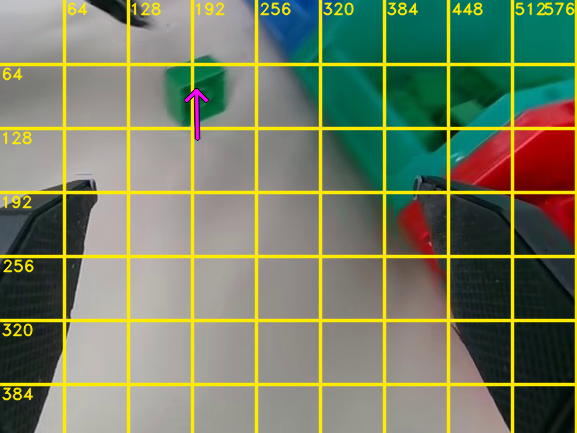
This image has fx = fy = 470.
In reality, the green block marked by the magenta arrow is 37 millimeters wide.
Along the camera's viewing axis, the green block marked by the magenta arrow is 274 millimeters out.
